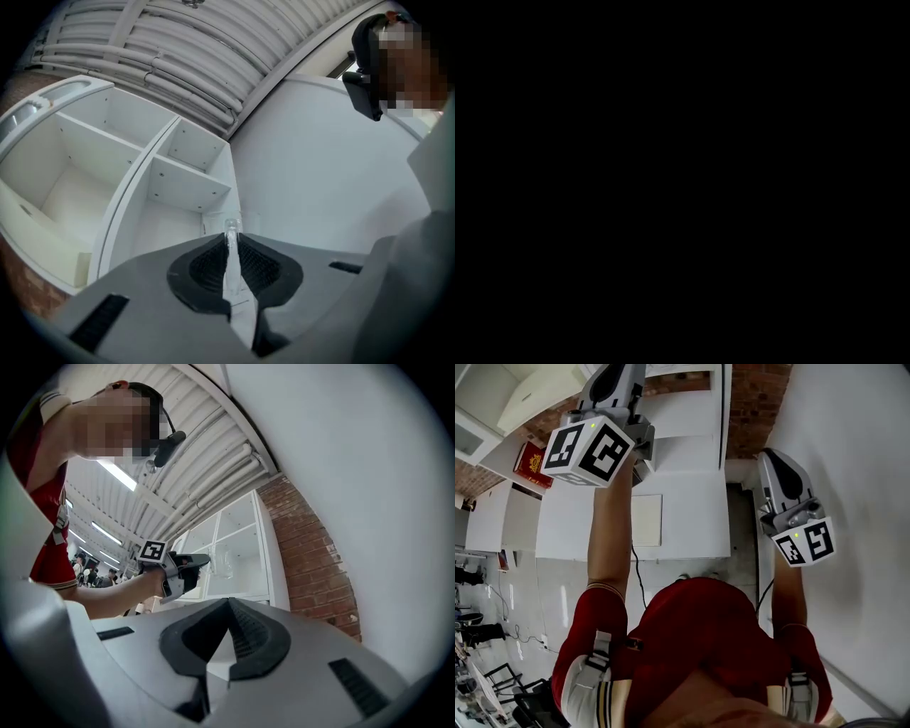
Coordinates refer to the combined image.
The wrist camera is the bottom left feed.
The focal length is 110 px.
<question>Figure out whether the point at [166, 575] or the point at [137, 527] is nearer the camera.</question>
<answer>point at [166, 575]</answer>
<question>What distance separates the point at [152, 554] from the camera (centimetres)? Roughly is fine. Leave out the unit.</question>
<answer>22</answer>
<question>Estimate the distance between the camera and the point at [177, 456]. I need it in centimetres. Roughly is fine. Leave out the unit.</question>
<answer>123</answer>
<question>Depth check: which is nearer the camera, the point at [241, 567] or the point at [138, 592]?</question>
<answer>point at [138, 592]</answer>
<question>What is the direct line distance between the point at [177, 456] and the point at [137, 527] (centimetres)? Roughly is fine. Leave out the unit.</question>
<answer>238</answer>
